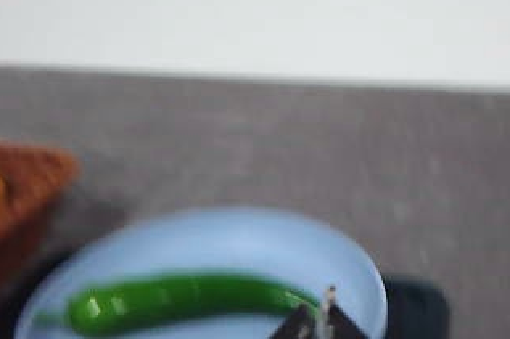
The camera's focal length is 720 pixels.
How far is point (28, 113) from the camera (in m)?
0.728
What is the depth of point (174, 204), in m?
0.555
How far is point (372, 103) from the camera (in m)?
0.726
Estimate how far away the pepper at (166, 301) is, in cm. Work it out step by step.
True size ≈ 13.7 cm
Edge pixels: (40, 317), (289, 286)
Apparent size = √((289 − 40)² + (317 − 286)²) = 251 px
Depth = focal length × true size / apparent size = 720 × 13.7 / 251 = 39.3 cm
